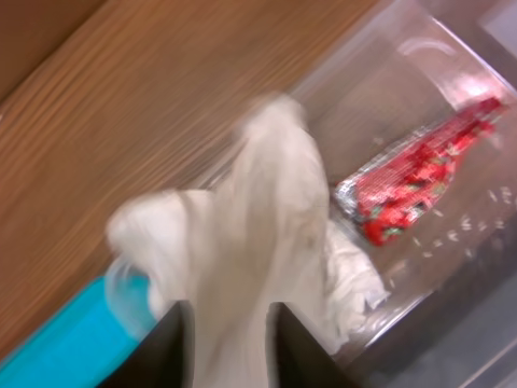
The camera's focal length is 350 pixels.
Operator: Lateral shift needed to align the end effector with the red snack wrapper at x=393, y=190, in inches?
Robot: Best guess: 4.7 inches right.
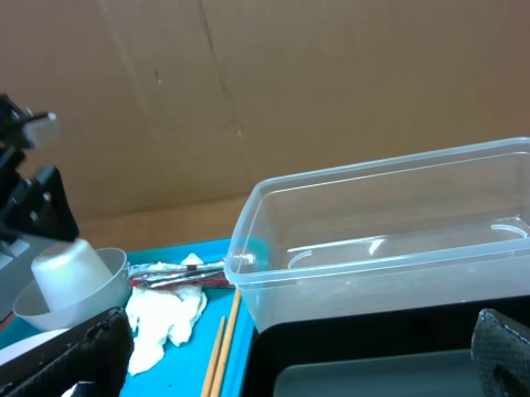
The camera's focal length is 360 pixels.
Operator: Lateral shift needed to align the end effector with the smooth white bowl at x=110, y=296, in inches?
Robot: Best guess: 8.2 inches left.
